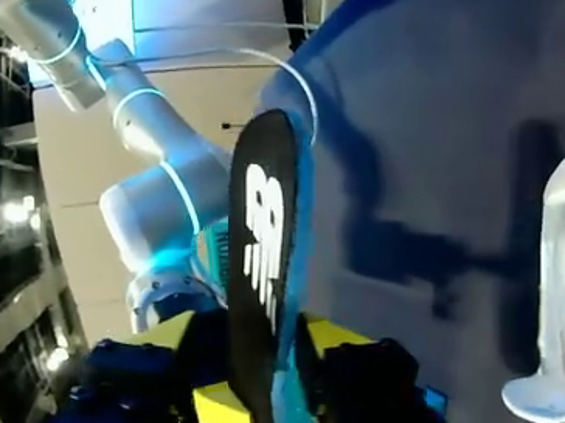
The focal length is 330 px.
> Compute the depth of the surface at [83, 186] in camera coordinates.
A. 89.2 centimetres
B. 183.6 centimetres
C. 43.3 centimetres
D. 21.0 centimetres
B.
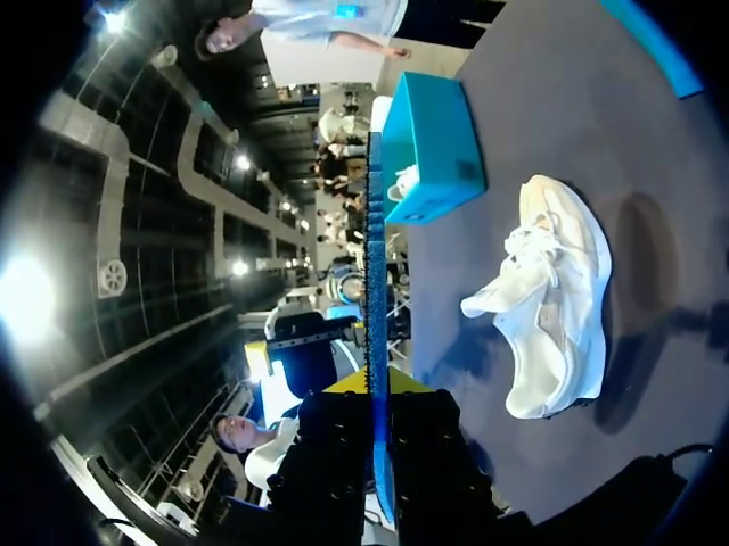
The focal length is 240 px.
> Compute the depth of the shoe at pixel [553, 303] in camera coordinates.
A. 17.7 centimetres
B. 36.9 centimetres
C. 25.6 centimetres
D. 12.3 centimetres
A.
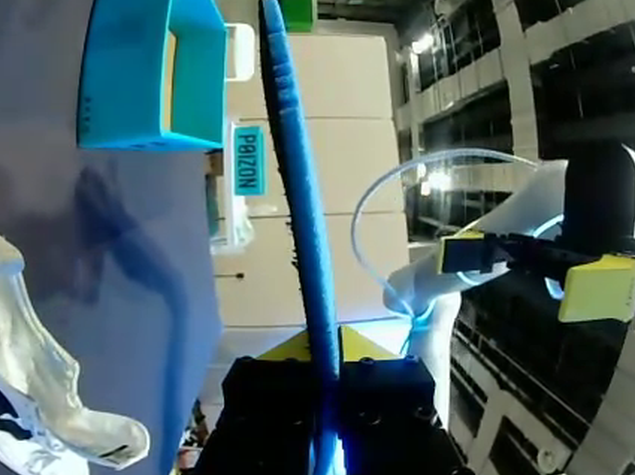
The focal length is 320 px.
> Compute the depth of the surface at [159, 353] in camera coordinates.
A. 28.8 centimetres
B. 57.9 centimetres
B.
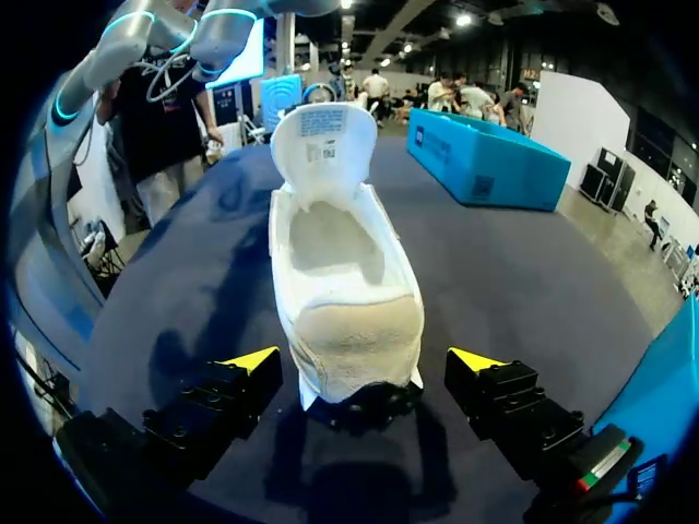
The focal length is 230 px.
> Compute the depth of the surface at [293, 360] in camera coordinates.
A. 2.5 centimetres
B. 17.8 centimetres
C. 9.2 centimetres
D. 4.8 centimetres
B.
